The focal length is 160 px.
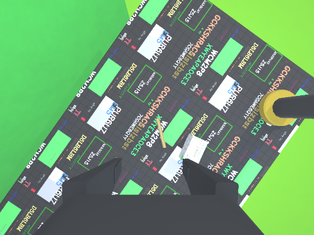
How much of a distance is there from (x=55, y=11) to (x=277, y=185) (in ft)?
5.29

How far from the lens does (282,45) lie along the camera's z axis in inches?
45.56

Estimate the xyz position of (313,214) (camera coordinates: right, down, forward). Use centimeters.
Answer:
(118.8, 74.0, 117.9)

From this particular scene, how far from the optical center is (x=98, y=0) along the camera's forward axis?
542 mm

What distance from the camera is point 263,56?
39.7 centimetres

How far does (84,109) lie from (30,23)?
0.26 m

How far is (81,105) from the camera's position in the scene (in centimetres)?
39.4

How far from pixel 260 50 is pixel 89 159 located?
1.688 feet

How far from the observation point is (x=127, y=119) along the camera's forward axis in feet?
1.30

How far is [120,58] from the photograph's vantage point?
0.39 m

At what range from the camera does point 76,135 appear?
0.40 meters

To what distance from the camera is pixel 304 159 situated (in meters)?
1.17

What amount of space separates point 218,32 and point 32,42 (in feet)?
1.63

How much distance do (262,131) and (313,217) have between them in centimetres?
140.2

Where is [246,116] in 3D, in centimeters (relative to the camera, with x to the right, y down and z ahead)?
(23.0, -0.1, 39.9)

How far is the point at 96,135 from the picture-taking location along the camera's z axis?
0.40 metres

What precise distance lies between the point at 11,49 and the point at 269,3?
1565 mm

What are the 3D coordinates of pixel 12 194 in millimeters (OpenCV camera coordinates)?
(-365, 197, 395)
